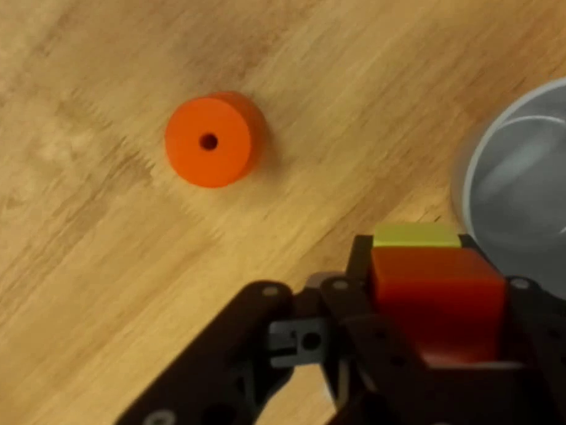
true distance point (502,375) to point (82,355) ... 0.225 meters.
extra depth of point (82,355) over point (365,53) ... 0.036 meters.
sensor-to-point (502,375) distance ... 0.089 meters.
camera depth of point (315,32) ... 0.216 meters.
